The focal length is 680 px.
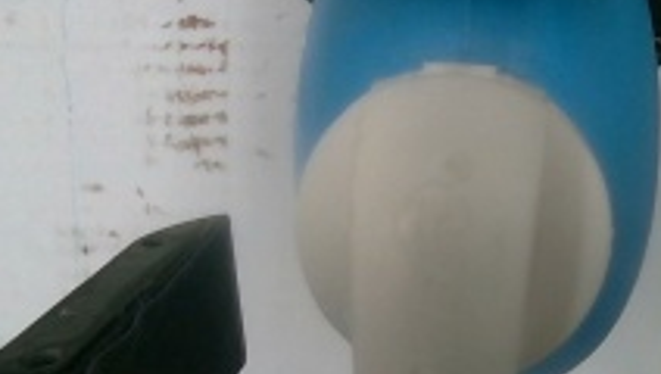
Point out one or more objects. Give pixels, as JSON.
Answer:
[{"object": "cap", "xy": [453, 241]}]

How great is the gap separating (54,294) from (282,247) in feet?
0.390

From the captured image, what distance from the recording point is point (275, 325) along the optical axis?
0.344m

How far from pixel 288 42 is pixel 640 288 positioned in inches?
7.94

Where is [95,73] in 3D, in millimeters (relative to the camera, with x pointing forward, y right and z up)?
(343, -107, 53)

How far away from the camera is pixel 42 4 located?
1.128 ft

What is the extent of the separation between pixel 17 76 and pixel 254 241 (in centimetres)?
13.5

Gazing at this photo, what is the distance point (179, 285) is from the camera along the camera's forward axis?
8.8 centimetres

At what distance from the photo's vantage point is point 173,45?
0.333 metres

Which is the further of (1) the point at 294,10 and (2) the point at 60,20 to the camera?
(2) the point at 60,20

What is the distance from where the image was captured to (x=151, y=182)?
34.6 centimetres

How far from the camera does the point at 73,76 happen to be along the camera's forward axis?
1.135 feet

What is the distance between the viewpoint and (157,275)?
86 millimetres

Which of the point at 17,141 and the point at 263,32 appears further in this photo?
the point at 17,141

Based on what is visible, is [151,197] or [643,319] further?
[151,197]

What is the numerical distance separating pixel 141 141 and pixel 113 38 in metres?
0.049

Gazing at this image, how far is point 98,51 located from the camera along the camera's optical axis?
34.1cm

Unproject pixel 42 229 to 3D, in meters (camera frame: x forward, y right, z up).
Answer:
(0.362, -0.138, -0.021)
